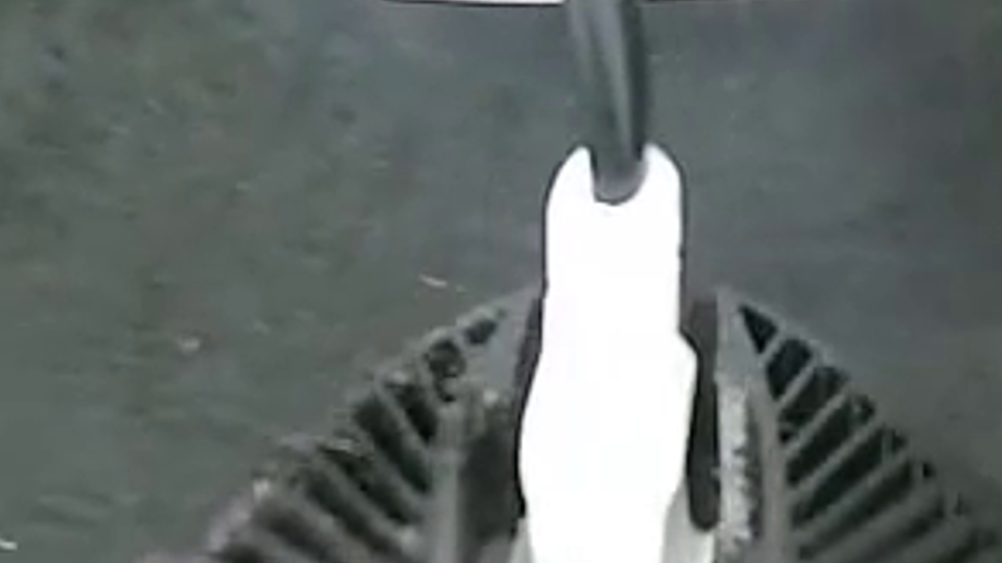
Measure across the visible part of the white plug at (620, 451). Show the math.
Real size ≈ 1.3 cm
Edges: (519, 439), (686, 460)
Size in pixels = √((686 - 519)² + (460 - 439)²) = 168 px
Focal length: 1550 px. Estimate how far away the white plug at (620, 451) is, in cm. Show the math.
Depth = focal length × real size / size in pixels = 1550 × 1.3 / 168 = 12.0 cm
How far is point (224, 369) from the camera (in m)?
0.18
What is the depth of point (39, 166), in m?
0.17
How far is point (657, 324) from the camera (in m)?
0.12
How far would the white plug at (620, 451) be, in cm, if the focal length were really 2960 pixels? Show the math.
Depth = focal length × real size / size in pixels = 2960 × 1.3 / 168 = 22.9 cm
